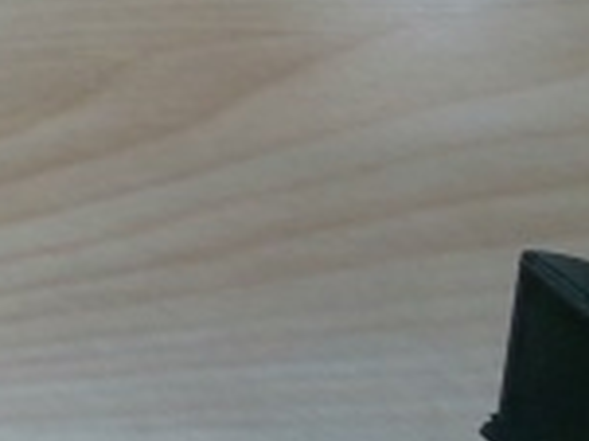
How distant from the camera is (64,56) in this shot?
0.619 feet

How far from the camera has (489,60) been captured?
0.17 metres

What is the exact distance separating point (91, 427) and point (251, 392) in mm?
28

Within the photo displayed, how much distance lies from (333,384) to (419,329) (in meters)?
0.02

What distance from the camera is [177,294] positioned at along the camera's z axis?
0.15m

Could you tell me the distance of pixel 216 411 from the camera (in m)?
0.14

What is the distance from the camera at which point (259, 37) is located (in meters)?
0.18

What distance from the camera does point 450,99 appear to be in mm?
168

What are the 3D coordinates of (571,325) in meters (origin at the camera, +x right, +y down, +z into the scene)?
(0.027, 0.011, 0.090)

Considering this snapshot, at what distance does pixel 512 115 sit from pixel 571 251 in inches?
1.17

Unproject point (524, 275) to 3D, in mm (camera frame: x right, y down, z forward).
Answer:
(25, 6, 98)

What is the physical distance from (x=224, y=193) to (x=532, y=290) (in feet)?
0.25

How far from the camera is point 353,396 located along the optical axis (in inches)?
5.42

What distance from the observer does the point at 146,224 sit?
0.16m

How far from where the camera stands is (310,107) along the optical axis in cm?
17.1

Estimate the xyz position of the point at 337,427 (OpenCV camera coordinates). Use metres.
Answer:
(0.006, 0.033, 0.135)
